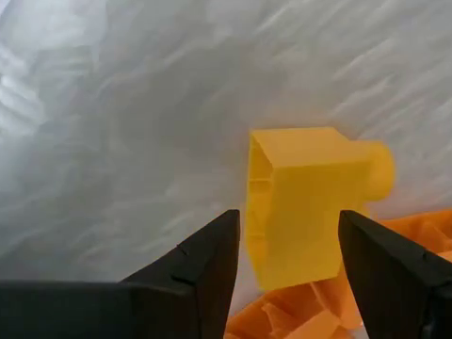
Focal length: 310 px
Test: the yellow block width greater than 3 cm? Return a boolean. True
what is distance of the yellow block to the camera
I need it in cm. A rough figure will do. 11 cm.
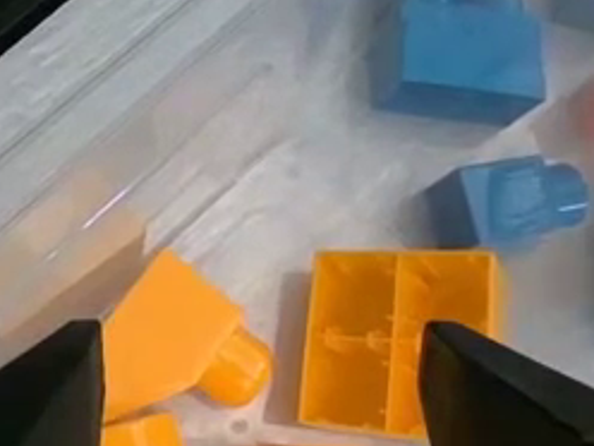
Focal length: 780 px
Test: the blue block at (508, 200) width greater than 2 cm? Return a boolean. True
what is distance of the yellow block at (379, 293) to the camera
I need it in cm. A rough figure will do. 28 cm.
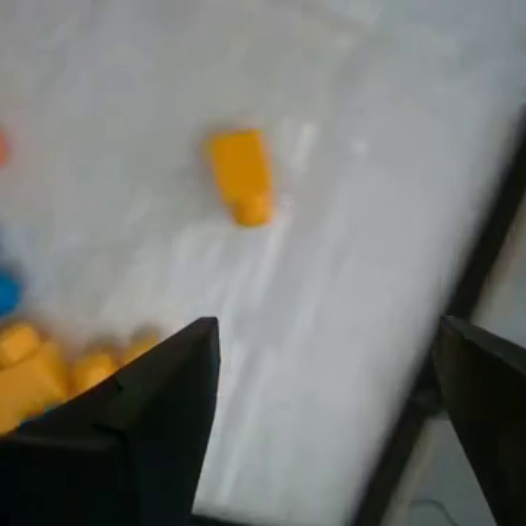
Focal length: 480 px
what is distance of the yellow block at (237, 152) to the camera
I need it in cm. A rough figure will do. 28 cm.
